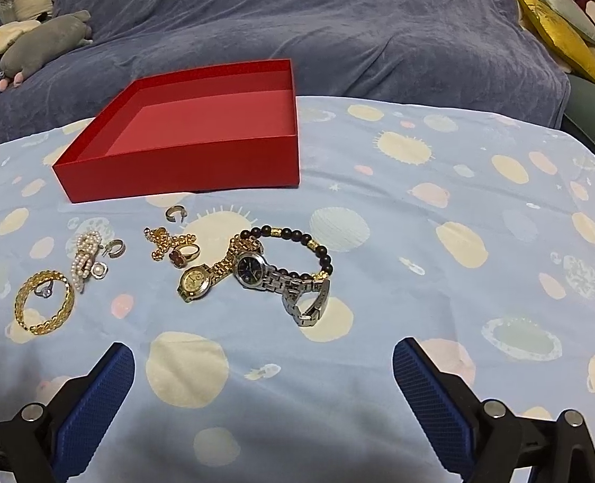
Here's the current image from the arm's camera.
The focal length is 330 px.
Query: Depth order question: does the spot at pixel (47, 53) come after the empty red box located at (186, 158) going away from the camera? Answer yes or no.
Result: yes
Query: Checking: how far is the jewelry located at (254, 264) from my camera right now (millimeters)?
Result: 212 mm
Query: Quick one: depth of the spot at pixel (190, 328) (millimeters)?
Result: 190 mm
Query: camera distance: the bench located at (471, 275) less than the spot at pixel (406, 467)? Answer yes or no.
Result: no
